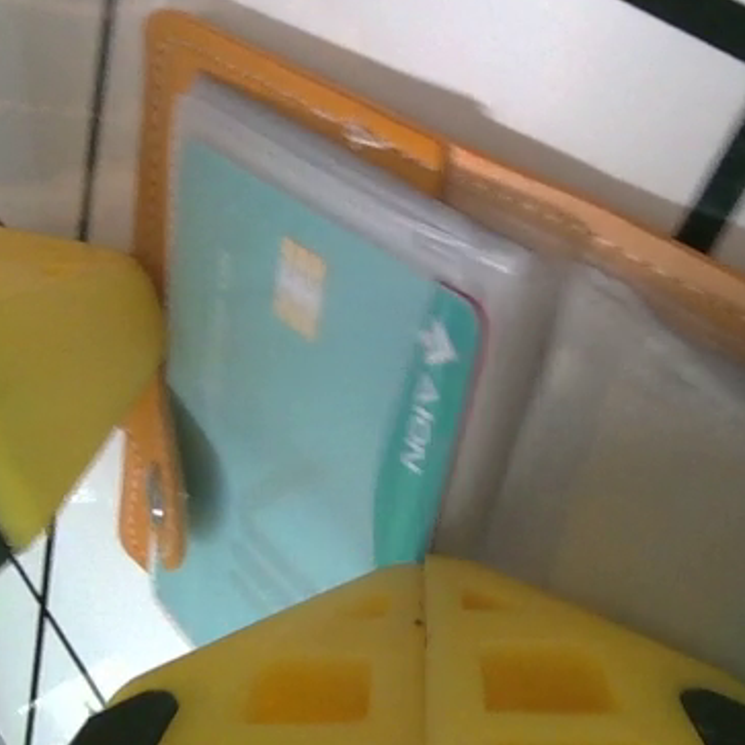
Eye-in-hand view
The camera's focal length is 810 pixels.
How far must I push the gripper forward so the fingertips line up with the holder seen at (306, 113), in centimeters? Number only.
2.9

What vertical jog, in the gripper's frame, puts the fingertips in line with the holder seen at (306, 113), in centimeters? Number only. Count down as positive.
-5.0

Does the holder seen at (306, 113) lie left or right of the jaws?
left

